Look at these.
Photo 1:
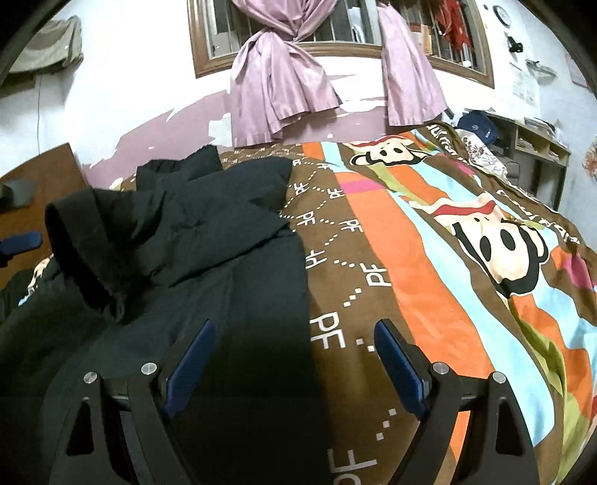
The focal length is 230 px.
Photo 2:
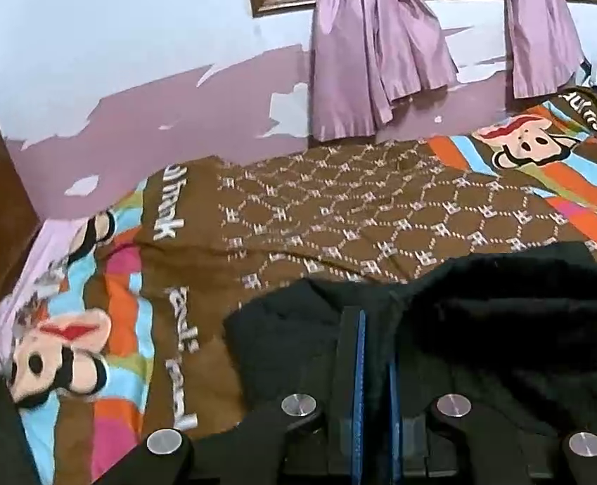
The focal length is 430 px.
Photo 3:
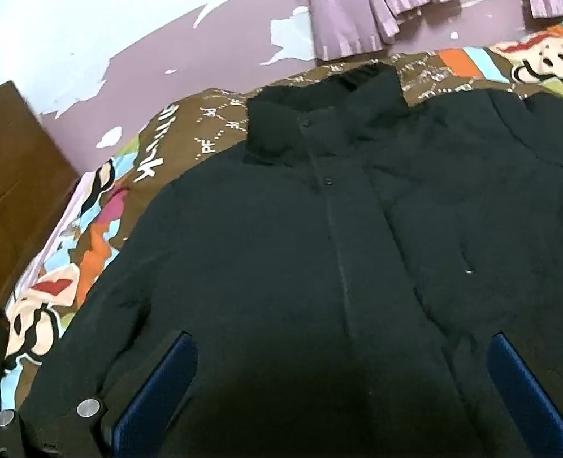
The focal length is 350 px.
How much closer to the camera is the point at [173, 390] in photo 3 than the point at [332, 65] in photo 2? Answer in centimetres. 108.1 cm
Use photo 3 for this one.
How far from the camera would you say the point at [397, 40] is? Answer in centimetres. 89.7 cm
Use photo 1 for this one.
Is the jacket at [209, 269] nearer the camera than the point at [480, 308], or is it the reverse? the point at [480, 308]
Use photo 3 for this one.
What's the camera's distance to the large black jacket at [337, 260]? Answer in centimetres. 27.6 cm
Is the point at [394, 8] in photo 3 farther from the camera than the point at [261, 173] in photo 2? no
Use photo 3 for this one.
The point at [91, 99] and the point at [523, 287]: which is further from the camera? the point at [91, 99]
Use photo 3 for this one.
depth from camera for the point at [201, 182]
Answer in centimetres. 41.8 cm
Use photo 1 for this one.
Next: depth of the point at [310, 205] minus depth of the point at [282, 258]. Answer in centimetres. 11.9 cm
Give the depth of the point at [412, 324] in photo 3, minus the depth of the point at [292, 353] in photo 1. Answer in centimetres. 8.0 cm
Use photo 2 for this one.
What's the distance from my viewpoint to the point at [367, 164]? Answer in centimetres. 112.0 cm
